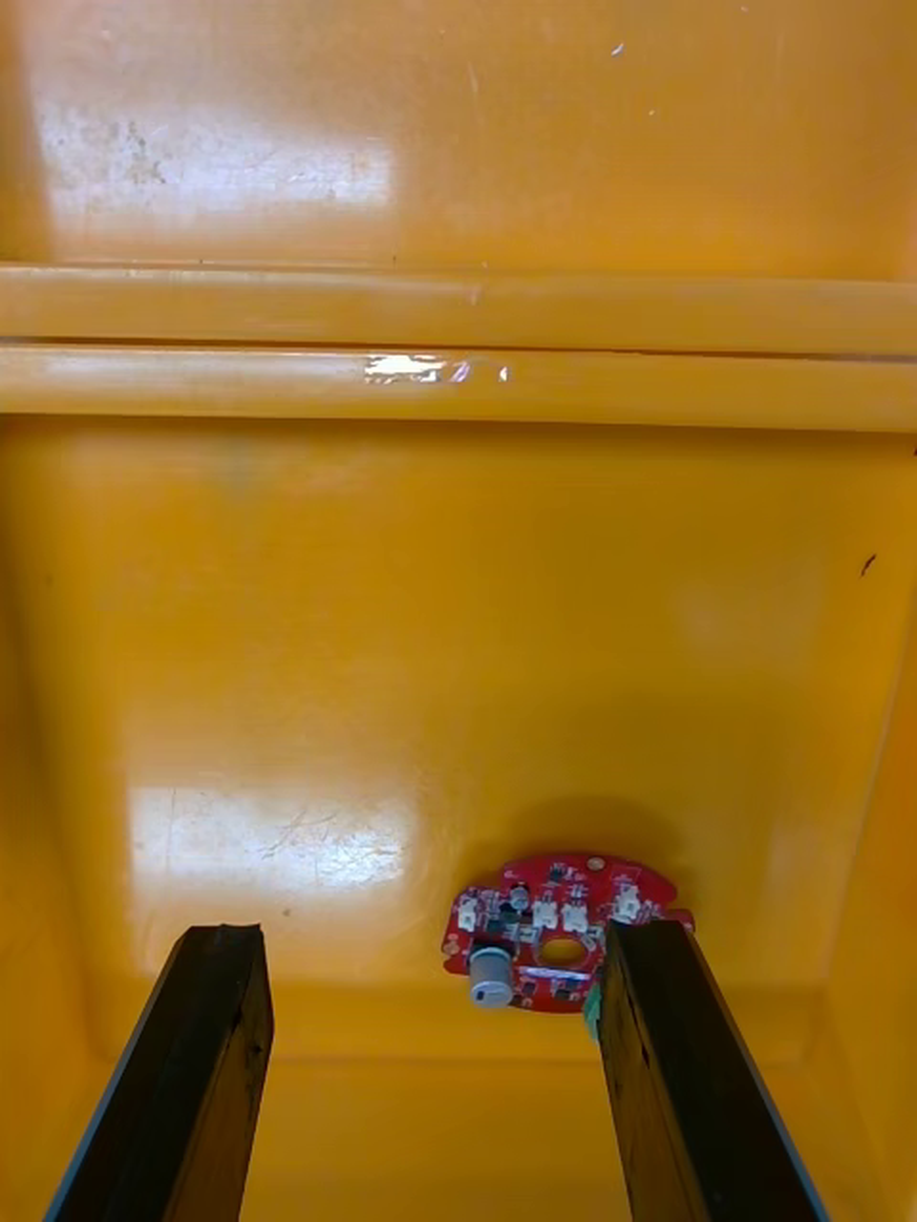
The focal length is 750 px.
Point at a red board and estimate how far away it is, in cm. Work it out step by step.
Position in the image: (554, 930)
Endpoints: (470, 988), (637, 863)
Span in the image = sqrt((637 - 470)^2 + (988 - 863)^2) = 209 px
Real span ≈ 7.7 cm
Depth = focal length * real span / span in the image = 750 * 7.7 / 209 = 27.6 cm
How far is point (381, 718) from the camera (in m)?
0.263
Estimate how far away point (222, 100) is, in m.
0.203
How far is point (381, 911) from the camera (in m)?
0.289
